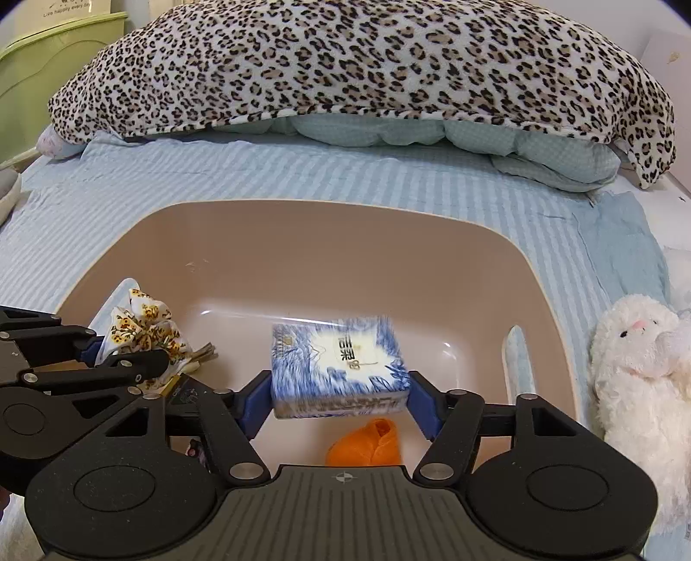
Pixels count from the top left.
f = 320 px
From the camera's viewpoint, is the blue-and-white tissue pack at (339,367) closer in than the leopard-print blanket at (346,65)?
yes
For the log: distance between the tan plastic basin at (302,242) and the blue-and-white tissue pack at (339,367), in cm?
Roughly 14 cm.
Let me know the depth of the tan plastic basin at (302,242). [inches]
About 10 in from the camera.
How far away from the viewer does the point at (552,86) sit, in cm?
Estimated at 36 cm.
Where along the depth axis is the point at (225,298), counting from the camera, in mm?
Looks like 296 mm.
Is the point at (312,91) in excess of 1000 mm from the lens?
no
